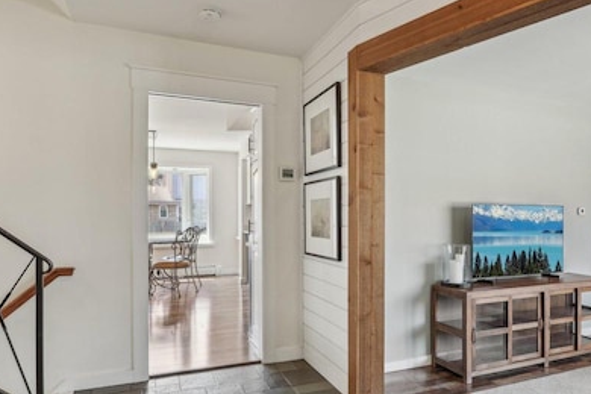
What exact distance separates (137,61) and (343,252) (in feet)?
7.19

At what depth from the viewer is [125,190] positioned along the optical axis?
3721mm

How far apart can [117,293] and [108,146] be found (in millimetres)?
1119

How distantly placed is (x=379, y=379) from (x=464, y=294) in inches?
40.1

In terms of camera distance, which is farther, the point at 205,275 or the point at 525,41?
the point at 205,275

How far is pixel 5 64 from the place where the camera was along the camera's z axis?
11.4ft

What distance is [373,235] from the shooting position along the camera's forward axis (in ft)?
9.70

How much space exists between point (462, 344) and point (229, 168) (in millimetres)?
7310

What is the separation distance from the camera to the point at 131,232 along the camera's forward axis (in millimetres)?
3725

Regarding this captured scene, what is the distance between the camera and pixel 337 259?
3275mm

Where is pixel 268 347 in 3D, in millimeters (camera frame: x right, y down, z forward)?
(-208, 1309, 3949)

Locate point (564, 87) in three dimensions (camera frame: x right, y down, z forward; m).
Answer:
(2.64, -1.08, 4.10)

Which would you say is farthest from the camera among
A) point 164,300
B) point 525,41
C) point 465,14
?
point 164,300

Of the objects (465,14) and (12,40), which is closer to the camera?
(465,14)

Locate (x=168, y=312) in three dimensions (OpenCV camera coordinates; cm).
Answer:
(-160, 152, 619)

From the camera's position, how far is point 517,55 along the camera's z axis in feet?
11.2

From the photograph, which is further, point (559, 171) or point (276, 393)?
point (559, 171)

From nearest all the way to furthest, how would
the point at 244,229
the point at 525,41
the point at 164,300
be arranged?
the point at 525,41, the point at 164,300, the point at 244,229

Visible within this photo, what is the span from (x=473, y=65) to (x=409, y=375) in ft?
8.80

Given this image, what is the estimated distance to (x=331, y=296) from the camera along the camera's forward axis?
11.2 ft

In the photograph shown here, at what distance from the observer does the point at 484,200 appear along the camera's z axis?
423 cm

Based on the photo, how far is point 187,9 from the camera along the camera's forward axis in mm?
3297

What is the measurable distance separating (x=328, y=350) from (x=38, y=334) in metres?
1.88
